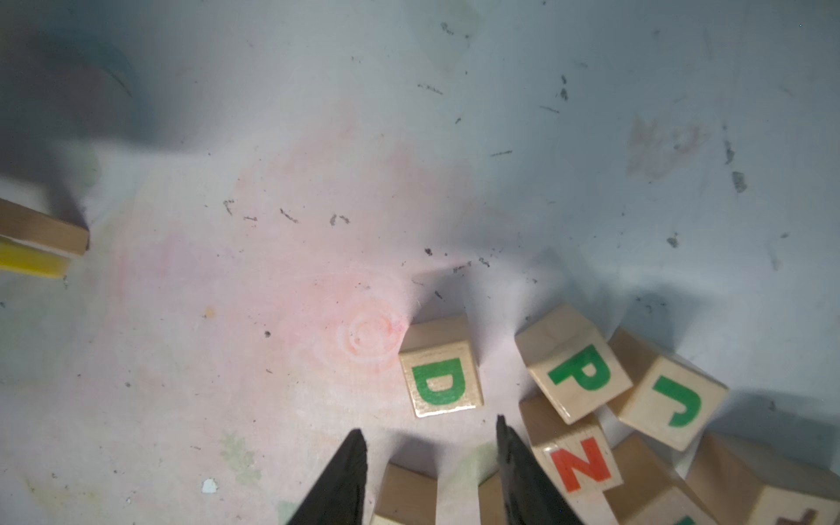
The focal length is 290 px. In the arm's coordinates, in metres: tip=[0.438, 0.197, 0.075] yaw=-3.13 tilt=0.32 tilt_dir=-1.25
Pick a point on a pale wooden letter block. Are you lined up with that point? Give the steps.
Pale wooden letter block: pixel (573, 453)
Where the gripper would land: (440, 389)
Gap right in the picture ≈ 0.055 m
Gap up in the picture ≈ -0.025 m
Picture right, in the arm's axes = (cos(yaw), sin(yaw)) = (cos(-3.13), sin(-3.13)) = (-1.000, -0.012)
Picture up, in the arm's axes = (-sin(yaw), cos(yaw)) = (0.012, -1.000)
Move = gap right × picture right + gap up × picture up = 0.055 × (-1.000, -0.012) + (-0.025) × (0.012, -1.000) = (-0.055, 0.024) m
Target = tip + move = (0.438, 0.197) + (-0.055, 0.024) = (0.383, 0.221) m
Length of the move = √((-0.055)² + 0.024²) = 0.060 m
Lined up (within 0.02 m)? 0.060 ≥ 0.02, so no
